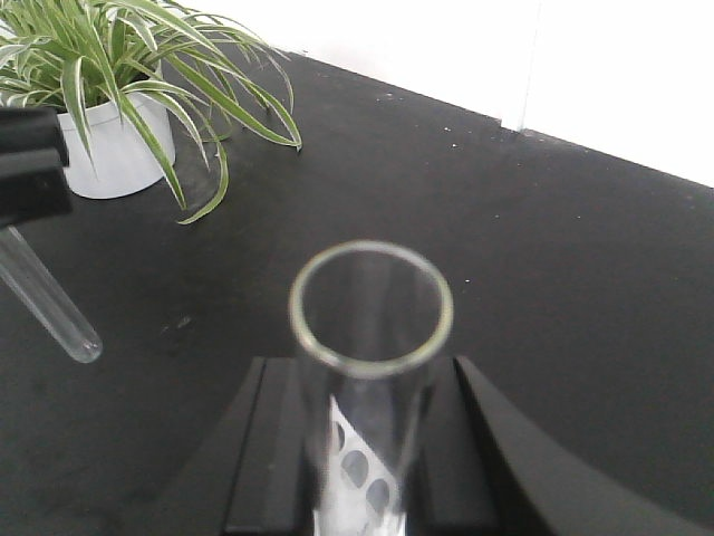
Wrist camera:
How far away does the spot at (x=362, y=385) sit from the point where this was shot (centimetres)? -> approximately 8.1 cm
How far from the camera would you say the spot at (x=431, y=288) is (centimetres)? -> approximately 9.6 cm
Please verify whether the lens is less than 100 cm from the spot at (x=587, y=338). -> yes
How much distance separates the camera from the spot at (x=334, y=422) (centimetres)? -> approximately 8.9 cm
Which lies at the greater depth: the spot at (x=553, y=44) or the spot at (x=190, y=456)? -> the spot at (x=553, y=44)
